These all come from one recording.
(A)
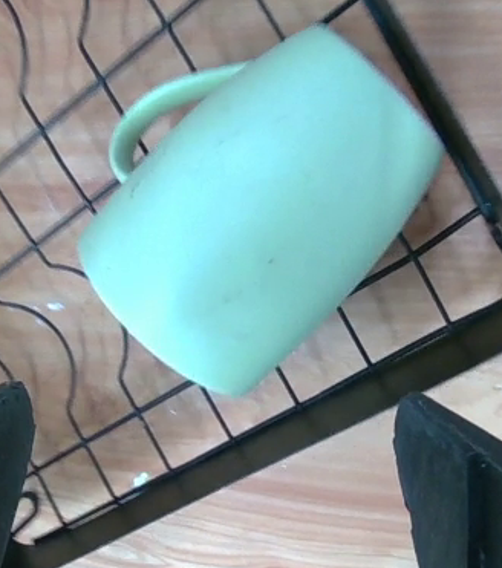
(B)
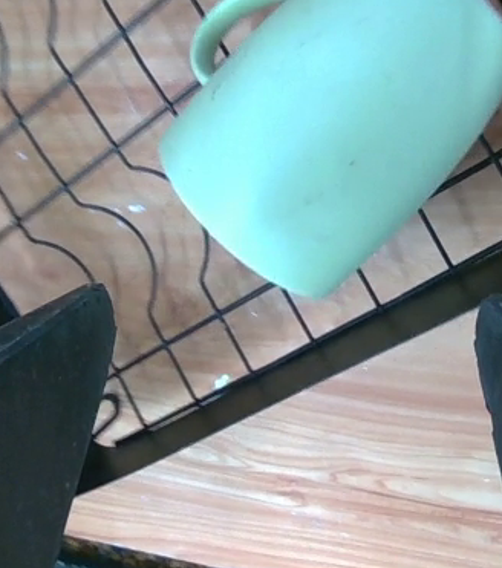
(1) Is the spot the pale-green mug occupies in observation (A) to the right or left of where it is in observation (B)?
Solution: Left
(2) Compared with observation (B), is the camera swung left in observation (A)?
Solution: No
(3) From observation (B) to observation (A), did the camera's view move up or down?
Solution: Up
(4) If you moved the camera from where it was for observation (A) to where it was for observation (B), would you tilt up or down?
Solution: Down
